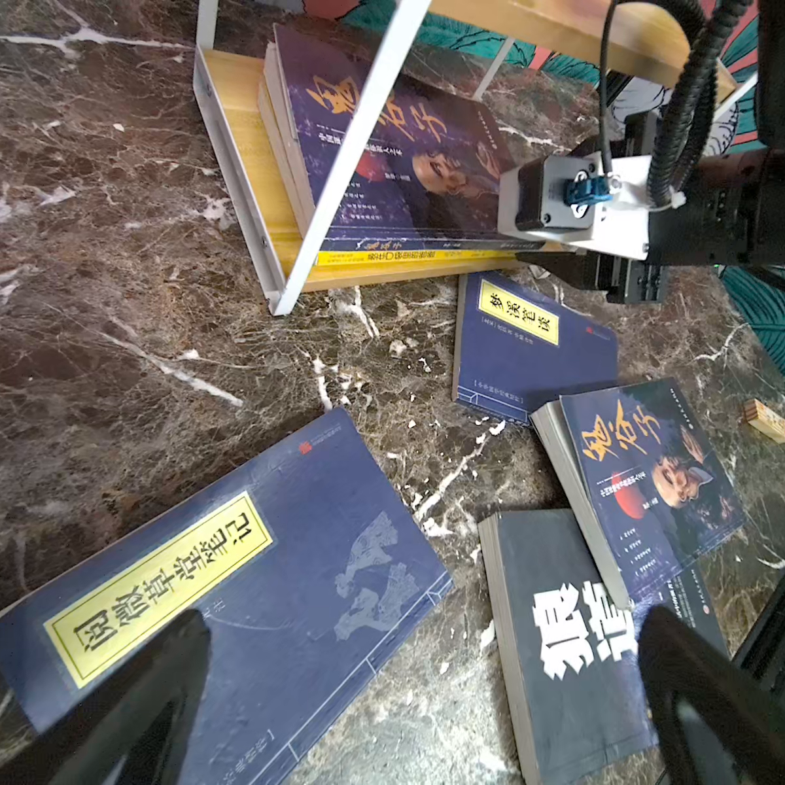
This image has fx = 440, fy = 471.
If the photo is revealed on screen with a downward wipe, which of the purple book at (422, 191) or the navy book at (532, 350) shows up first? Return JSON. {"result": "the purple book"}
Sweeping your eyes left to right across the picture, which one do you see second, the portrait book at (645, 481) or the purple book at (422, 191)? Return JSON. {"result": "the portrait book"}
If a push sent the portrait book at (645, 481) sliding toward the purple book at (422, 191), which direction would it head from the camera's viewpoint, left or right? Return JSON. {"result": "left"}
Tearing strips off a print of this image starting at its top, which of the navy book at (532, 350) or the portrait book at (645, 481) is torn away first? Return JSON. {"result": "the navy book"}
